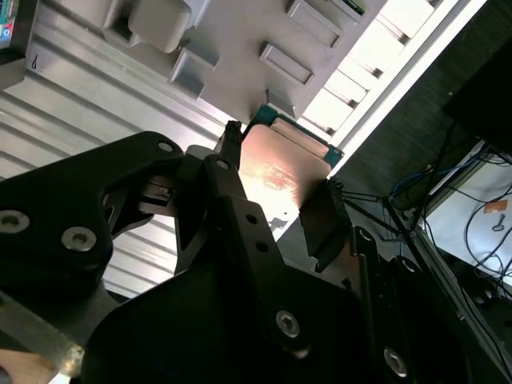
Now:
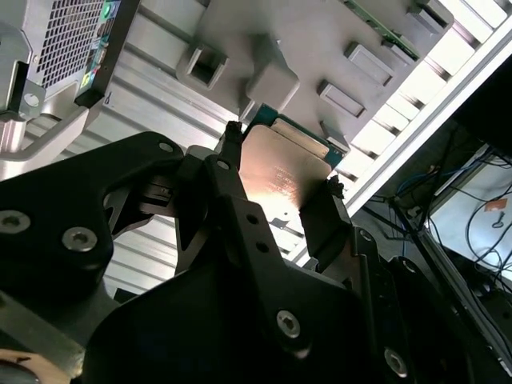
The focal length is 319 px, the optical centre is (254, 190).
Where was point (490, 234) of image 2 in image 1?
[490, 238]
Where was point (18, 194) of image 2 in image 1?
on the gripper
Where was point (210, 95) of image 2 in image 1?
[143, 59]
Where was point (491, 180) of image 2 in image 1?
[490, 180]
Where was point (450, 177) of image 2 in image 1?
[445, 175]
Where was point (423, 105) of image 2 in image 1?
[381, 72]
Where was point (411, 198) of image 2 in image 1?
[406, 199]
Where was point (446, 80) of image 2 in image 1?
[404, 43]
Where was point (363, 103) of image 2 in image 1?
[312, 69]
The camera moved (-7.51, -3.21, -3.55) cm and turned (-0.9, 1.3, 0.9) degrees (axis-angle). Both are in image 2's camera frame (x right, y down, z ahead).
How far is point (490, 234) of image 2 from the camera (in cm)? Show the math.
In image 1: (490, 238)
Lens distortion: small
With the camera's turn undone = (490, 238) rotated by (0.9, -1.3, -0.9) degrees = (479, 229)
Parallax in x = 479 − 490 = -11 px
Pixels from centre = 479 − 254 = 225 px
Depth = (focal length × move right − pixels from centre × move ahead) / parallax = (319 × (-7.51) − 225 × (-3.55)) / (-11) = (-2395.69 − (-798.75)) / (-11) = -1596.94 / (-11) = 145.2 cm
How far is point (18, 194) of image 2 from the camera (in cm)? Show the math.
In image 1: it moves with the camera, so can't triangulate
Depth ≈ 6.6 cm
